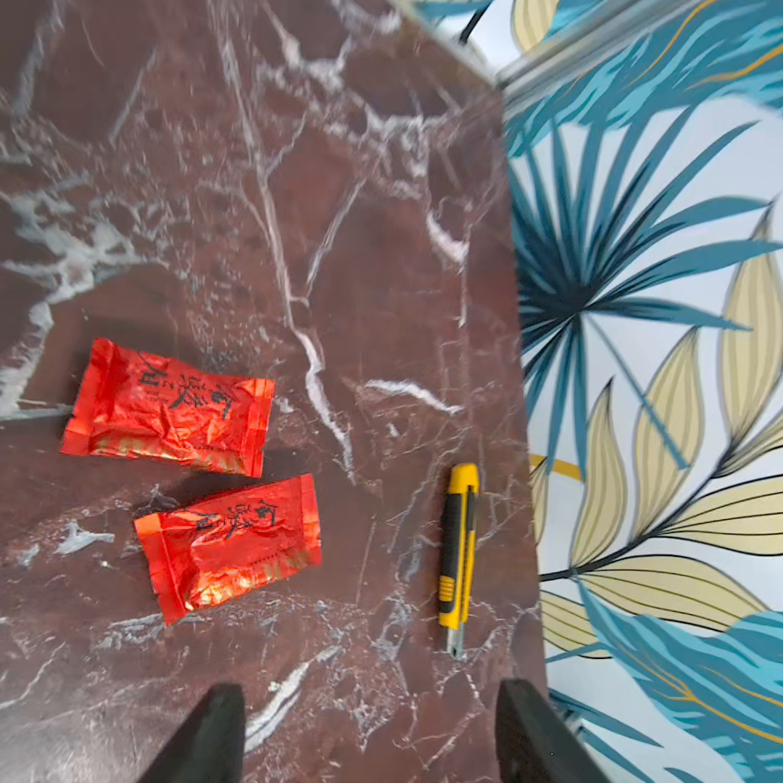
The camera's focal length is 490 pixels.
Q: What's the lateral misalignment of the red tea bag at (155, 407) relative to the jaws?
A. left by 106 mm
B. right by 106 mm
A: A
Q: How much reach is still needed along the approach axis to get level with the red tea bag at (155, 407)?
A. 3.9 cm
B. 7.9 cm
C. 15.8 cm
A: C
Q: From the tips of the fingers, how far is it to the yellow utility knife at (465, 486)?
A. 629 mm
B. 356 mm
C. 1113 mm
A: B
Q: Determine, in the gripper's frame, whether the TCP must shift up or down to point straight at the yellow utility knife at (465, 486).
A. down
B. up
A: A
